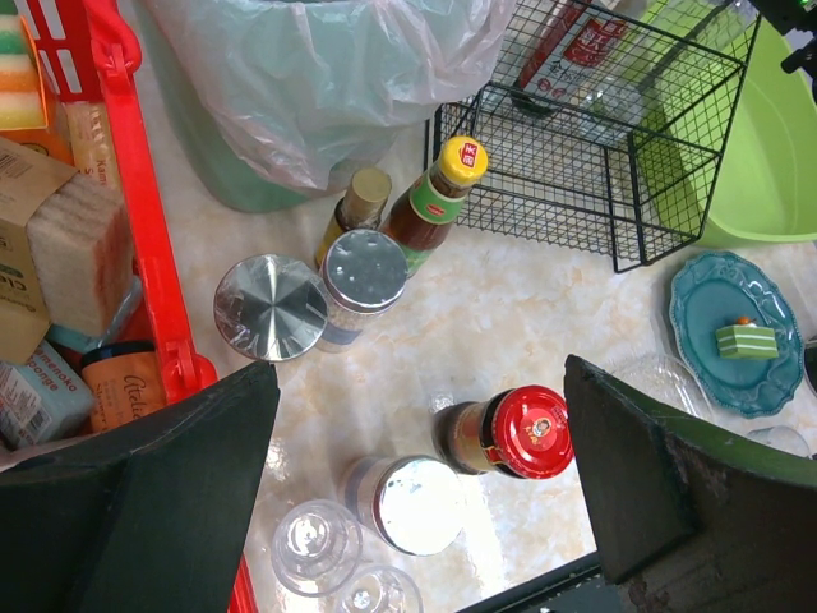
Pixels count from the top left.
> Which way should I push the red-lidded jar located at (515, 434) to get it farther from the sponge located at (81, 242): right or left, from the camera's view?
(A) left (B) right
B
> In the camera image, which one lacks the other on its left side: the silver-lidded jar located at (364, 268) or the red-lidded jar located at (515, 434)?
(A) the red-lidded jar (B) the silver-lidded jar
B
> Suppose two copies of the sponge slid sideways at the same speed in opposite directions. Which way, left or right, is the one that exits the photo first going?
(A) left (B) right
A
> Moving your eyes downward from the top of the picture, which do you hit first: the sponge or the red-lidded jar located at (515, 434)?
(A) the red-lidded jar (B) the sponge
B
